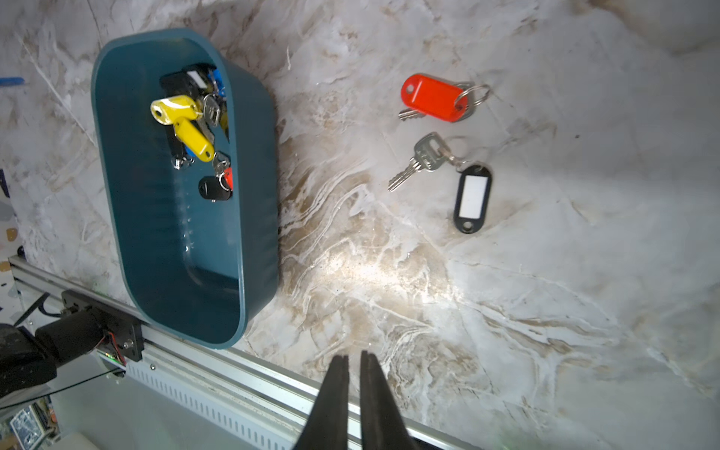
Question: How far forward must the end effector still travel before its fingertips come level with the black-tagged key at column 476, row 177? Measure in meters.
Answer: Approximately 0.117 m.

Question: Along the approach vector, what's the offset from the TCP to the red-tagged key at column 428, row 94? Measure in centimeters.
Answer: Approximately 14.2 cm.

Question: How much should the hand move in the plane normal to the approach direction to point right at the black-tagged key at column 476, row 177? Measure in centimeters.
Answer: Right: 8.7 cm and up: 3.4 cm.

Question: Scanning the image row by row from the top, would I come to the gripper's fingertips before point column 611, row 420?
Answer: Yes.

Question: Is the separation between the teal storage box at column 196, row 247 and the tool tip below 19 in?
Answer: Yes.

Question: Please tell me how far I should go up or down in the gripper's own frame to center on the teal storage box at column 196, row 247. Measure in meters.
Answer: Down: 0.073 m.

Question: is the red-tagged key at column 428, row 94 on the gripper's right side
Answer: Yes.

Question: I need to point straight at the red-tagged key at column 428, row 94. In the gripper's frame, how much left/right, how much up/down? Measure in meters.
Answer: Right: 0.052 m and up: 0.084 m.

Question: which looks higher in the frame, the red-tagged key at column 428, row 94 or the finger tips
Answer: The red-tagged key at column 428, row 94.

